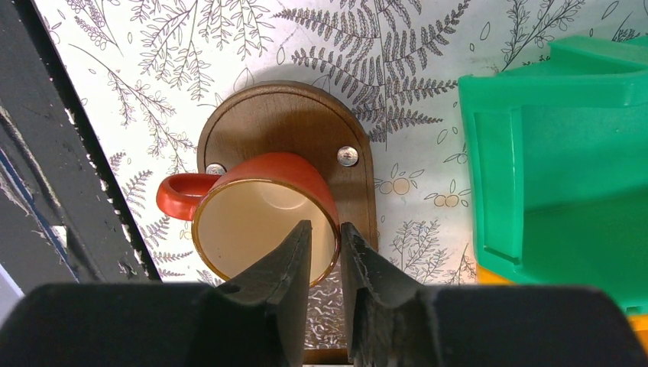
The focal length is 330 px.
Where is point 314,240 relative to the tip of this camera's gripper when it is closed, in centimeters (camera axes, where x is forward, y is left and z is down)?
(0.1, 0.5, 0.6)

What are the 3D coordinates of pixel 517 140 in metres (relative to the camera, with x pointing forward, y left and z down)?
(0.153, -0.089, -0.022)

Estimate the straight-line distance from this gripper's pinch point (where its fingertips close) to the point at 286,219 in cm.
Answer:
3.7

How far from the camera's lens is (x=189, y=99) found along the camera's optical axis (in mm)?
197

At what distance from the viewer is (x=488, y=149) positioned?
164 mm

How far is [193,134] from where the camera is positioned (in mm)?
208

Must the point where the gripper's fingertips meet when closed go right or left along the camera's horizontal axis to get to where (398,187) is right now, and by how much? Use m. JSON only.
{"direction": "right", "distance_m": 0.048}

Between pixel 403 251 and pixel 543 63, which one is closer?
pixel 543 63

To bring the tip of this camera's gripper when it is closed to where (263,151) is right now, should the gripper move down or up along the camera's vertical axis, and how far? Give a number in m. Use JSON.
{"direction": "up", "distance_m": 0.038}

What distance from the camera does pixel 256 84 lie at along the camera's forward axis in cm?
17.1

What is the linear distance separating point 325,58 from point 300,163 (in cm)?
6.1

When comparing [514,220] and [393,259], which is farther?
[393,259]

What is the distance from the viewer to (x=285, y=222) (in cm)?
17.8

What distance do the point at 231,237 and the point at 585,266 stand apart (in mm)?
186

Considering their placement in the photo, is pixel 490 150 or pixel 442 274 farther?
pixel 442 274

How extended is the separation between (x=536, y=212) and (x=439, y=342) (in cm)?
22.7

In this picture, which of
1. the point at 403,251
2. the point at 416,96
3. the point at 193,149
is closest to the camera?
the point at 416,96

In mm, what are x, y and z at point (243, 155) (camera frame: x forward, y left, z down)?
(184, 47, -18)

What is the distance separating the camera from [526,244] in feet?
0.65

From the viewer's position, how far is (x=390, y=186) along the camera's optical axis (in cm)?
22.0

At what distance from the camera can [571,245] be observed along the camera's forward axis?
0.621ft

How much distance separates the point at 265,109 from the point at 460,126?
11.4 centimetres

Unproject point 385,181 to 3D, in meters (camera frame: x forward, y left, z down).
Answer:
(0.218, -0.038, -0.004)

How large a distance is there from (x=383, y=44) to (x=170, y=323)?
0.576 feet

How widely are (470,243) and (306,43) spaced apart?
0.18 metres

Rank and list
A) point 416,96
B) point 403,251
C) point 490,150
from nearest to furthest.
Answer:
point 490,150, point 416,96, point 403,251

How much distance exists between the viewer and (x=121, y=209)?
24.2cm
